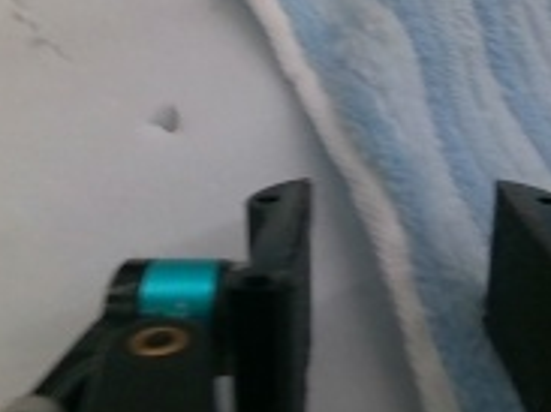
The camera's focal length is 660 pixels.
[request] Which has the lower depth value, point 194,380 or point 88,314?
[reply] Point 194,380
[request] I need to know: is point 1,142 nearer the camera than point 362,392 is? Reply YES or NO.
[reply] NO
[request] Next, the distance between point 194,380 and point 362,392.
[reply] 4.7 cm
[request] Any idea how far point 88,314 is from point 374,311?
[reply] 4.8 cm
